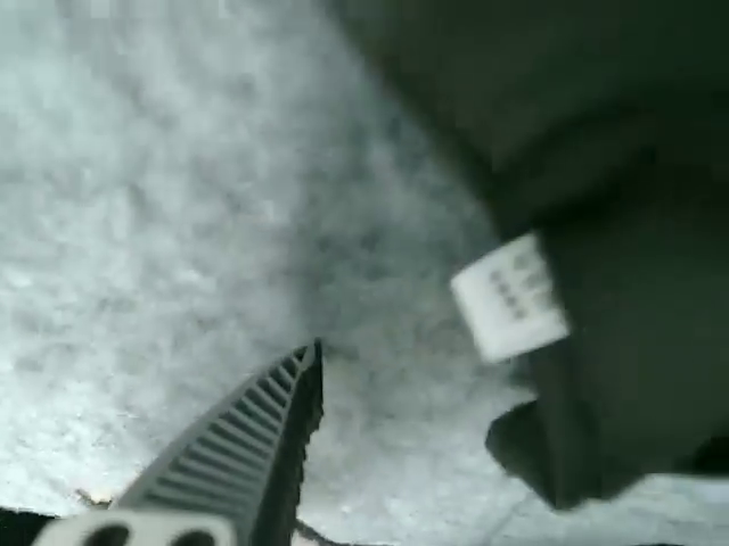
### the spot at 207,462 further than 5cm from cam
yep

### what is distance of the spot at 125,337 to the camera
Roughly 5.6in.

